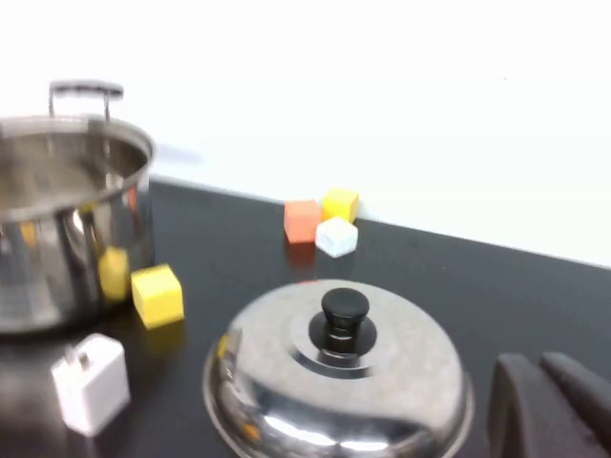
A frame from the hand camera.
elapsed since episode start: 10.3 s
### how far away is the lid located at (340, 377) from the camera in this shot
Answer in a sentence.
The lid located at (340, 377) sits 42.1 centimeters from the camera.

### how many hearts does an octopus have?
An octopus has three hearts.

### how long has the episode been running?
The episode has been running for 10.3 s.

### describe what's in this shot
A steel pot, a domed metal lid with a black knob, and a few white, yellow and orange-red blocks sit on a dark table against a white background.

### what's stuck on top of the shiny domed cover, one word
Knob

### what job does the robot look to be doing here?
It looks like a tabletop manipulation task with a pot, its lid and some small blocks, though the exact step isn't clear.

